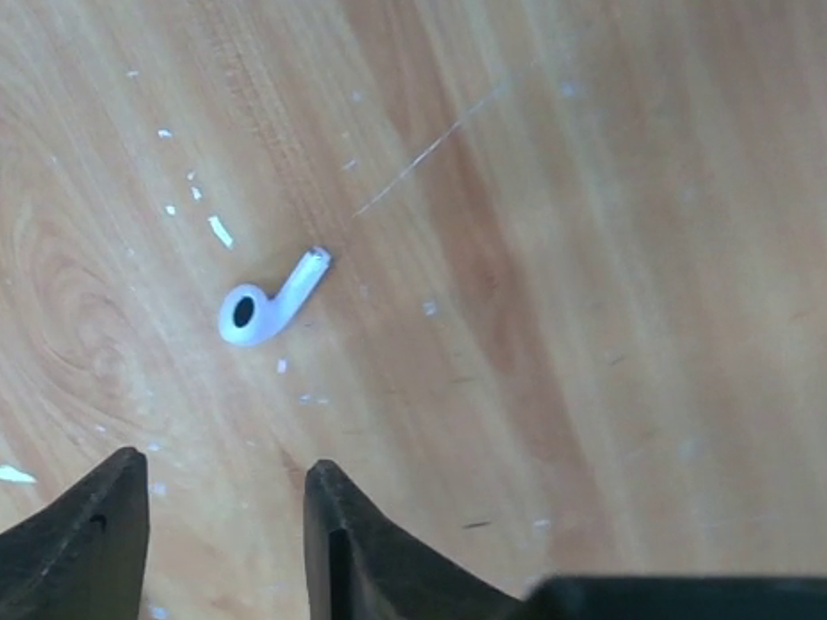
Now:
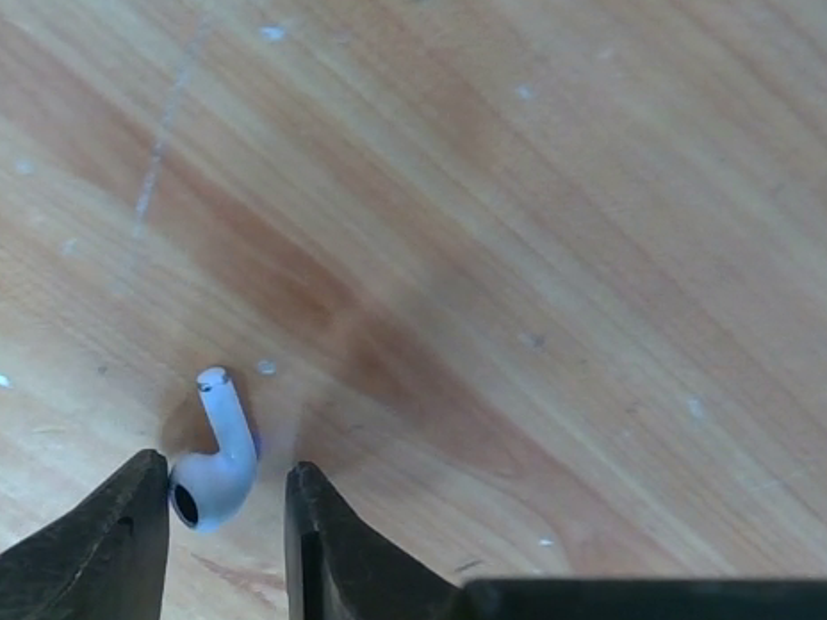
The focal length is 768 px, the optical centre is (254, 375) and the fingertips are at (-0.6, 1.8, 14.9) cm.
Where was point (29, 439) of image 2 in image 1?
[215, 297]
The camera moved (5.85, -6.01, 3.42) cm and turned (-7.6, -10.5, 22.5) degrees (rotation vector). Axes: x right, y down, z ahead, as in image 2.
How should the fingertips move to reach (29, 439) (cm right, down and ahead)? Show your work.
Same point in image 1: (215, 297)
Lens distortion: small
With the camera's turn undone = (215, 297) rotated by (7.6, 10.5, -22.5) degrees = (306, 188)
Disparity in x = 306 - 29 = 277 px
Pixels from centre = 306 - 254 = 52 px
Depth = (focal length × move right - pixels from centre × move ahead) / disparity = (768 × 5.85 - 52 × 3.42) / 277 = (4492.8 - 177.84) / 277 = 4314.96 / 277 = 15.6 cm
Right of the camera = (x - centre x) × depth / focal length = (29 - 254) × 15.6 / 768 = -4.6 cm
Down from the camera = (y - centre y) × depth / focal length = (439 - 375) × 15.6 / 768 = 1.3 cm
Offset = (right, down, depth) - fingertips = (-4.6, 1.3, 15.6) - (-0.6, 1.8, 14.9) = (-4.0, -0.5, 0.7) cm
Between the fingers? maybe
